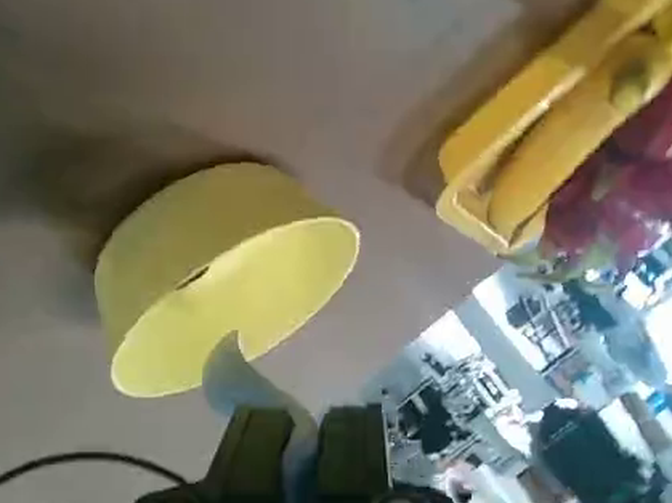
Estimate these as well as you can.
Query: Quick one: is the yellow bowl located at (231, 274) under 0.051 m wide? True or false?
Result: False.
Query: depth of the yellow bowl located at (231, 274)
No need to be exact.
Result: Roughly 32 cm.
